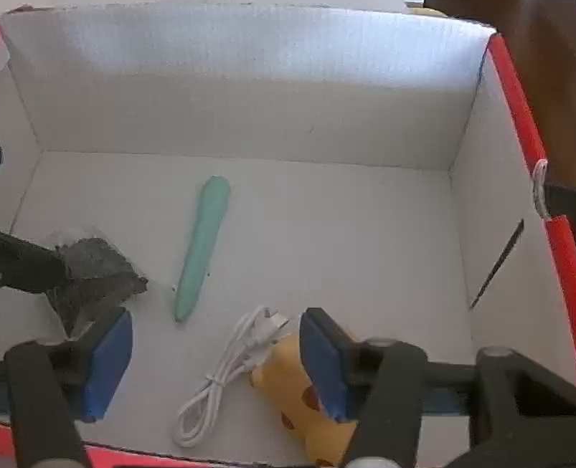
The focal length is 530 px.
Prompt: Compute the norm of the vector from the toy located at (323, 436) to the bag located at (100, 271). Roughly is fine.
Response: about 0.14 metres

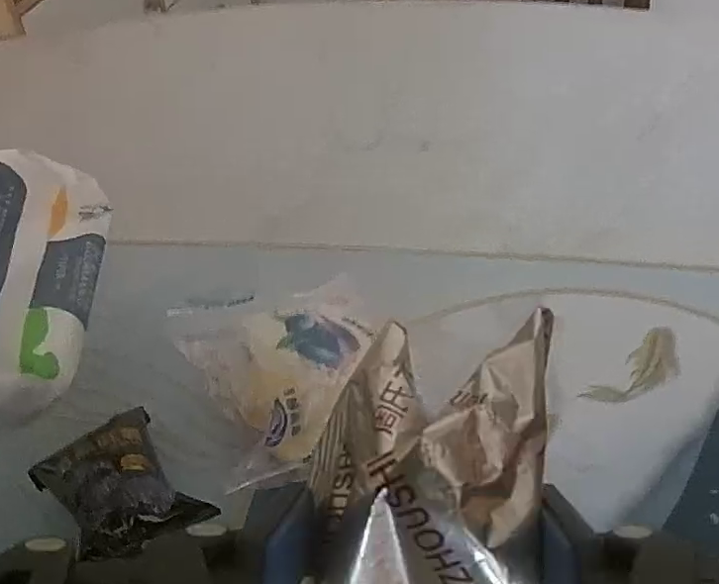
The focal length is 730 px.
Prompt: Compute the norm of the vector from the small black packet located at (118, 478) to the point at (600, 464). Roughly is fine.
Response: about 0.17 metres

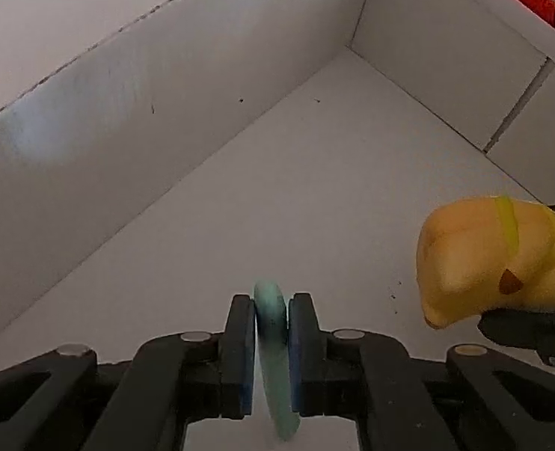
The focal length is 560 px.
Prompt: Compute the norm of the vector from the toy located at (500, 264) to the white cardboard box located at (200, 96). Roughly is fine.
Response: about 0.13 metres

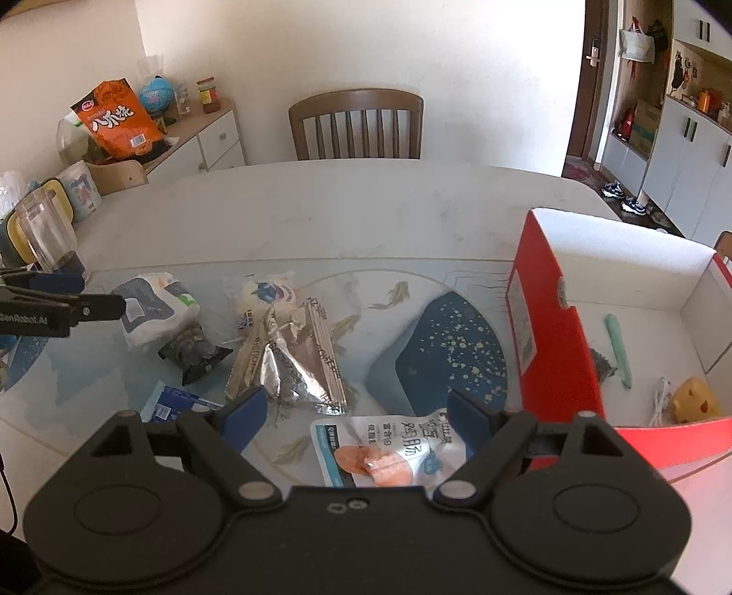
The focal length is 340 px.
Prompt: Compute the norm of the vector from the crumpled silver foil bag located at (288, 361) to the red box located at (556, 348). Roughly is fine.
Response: about 0.20 metres

